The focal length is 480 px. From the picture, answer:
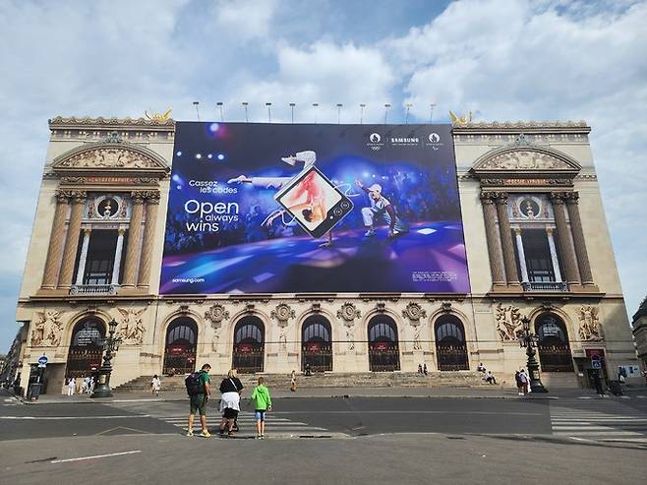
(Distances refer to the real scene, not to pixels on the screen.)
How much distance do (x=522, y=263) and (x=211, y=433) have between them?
34323mm

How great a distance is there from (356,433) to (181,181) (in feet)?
110

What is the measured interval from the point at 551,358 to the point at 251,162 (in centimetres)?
2978

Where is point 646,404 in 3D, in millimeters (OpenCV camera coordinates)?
(15057, 7563, 22172)

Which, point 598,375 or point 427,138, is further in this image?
point 427,138

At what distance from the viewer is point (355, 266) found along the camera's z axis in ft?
128

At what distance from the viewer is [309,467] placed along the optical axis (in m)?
7.04

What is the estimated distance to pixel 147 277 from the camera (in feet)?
126

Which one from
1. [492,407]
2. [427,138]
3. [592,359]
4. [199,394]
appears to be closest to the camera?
[199,394]

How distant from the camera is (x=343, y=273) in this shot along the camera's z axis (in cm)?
3894

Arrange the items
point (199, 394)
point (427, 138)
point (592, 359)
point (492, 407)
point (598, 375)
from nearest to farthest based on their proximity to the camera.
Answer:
1. point (199, 394)
2. point (492, 407)
3. point (598, 375)
4. point (592, 359)
5. point (427, 138)

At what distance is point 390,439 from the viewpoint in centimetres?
1058

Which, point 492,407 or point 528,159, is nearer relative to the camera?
point 492,407

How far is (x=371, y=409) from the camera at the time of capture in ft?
63.2

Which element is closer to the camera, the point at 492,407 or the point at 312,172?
the point at 492,407

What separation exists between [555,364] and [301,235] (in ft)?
74.5

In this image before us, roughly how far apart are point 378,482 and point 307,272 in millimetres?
32986

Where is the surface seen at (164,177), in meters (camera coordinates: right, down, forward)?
(-13.95, -5.70, 41.78)

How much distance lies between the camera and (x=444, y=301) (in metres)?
38.8

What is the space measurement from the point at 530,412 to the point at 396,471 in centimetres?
1358

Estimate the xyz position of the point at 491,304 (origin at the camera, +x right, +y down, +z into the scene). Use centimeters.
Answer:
(1369, 506, 3884)

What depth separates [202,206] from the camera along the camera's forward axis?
4069cm

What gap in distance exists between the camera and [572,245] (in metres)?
40.7
